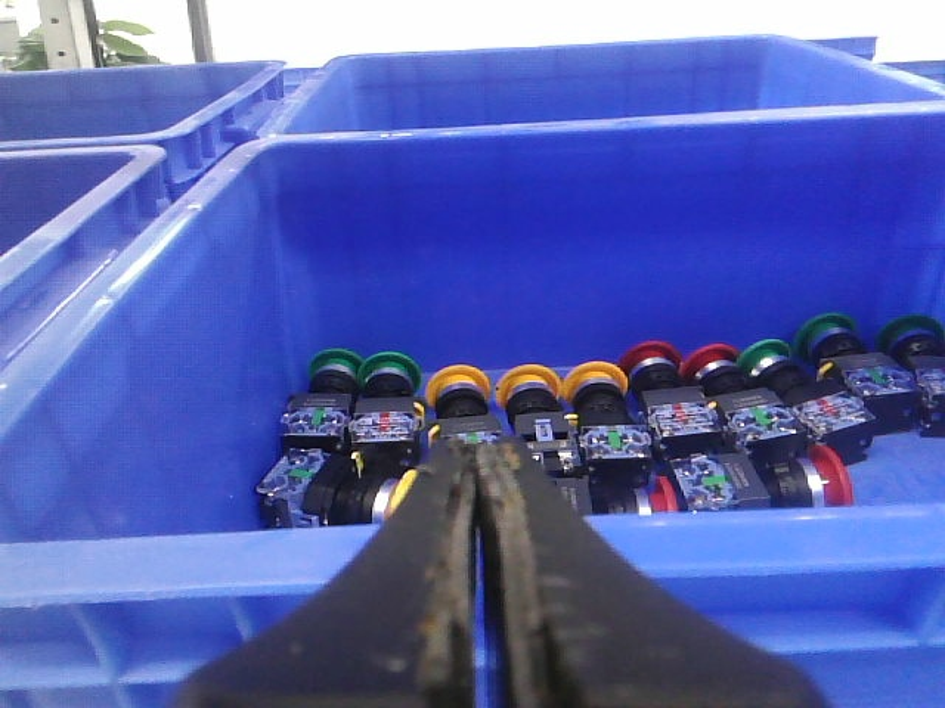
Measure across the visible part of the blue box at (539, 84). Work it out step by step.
Real size ≈ 41.3 cm
Endpoints: (297, 93), (887, 73)
Size in pixels = √((887 - 297)² + (93 - 73)²) = 590 px
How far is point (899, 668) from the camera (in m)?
0.167
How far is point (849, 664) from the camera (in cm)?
16.5
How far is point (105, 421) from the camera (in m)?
0.221
